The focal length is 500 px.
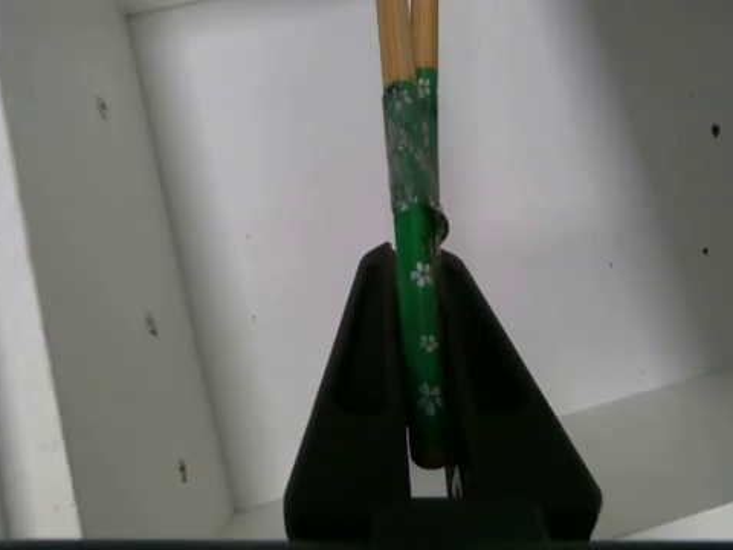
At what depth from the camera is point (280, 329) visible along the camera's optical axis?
0.268 meters

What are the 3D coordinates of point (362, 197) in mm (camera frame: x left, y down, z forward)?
(2, -42, 273)

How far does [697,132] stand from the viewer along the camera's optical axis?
0.874 ft

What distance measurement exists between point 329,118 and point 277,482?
0.197 meters

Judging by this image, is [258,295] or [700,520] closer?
[700,520]

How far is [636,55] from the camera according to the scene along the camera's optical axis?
0.888 feet

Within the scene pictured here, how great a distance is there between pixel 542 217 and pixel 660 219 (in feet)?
0.203

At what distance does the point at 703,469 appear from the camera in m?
0.160

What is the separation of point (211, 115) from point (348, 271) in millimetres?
118

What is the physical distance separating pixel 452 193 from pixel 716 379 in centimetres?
16.1

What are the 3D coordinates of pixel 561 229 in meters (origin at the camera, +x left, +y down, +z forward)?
(-0.104, -0.024, 0.264)

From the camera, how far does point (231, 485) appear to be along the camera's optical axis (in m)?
0.259

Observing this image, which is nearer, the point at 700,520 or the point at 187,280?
the point at 700,520

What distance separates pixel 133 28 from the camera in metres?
0.287

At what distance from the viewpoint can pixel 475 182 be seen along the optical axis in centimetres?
27.1

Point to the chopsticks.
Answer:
[411,153]

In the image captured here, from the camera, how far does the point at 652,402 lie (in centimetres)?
23.3

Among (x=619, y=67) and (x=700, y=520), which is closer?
(x=700, y=520)
